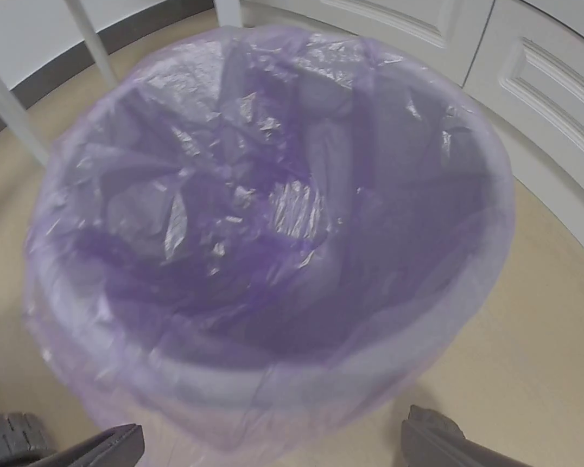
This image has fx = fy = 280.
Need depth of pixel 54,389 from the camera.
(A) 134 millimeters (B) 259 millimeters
B

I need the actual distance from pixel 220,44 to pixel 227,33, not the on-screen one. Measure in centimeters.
1.1 centimeters.

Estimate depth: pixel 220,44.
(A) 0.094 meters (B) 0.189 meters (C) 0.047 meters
B

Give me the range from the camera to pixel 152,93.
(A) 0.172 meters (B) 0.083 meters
A

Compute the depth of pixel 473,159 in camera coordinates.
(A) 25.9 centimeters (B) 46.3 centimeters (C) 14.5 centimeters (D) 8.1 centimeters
C

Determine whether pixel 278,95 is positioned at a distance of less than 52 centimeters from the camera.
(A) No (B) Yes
B

